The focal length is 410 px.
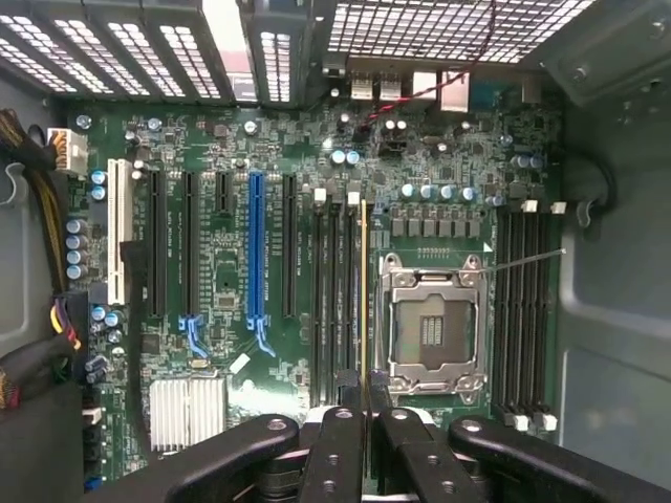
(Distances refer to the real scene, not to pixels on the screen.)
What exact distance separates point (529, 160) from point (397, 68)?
109mm

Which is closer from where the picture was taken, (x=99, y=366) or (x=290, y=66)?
(x=290, y=66)

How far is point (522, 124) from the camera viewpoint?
280 millimetres

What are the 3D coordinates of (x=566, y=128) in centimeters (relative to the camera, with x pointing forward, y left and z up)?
(27.9, -15.9, 8.8)

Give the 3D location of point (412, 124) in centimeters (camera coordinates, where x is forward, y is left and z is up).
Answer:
(27.1, -5.1, 8.7)

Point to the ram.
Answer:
[365, 283]

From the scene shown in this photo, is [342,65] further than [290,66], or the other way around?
[342,65]

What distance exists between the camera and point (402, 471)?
3.37 inches

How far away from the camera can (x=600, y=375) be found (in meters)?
0.250

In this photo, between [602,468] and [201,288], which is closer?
[602,468]

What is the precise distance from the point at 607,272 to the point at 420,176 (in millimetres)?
128

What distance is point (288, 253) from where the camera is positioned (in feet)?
0.851

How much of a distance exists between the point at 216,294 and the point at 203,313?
0.047 ft

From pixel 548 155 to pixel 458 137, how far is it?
6.6 cm

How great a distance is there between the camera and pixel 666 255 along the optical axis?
0.686 feet

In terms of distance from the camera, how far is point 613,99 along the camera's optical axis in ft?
0.705

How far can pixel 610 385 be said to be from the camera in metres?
0.242

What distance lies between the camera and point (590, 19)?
0.182 metres

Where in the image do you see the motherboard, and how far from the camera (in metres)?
[230, 262], 0.262 metres
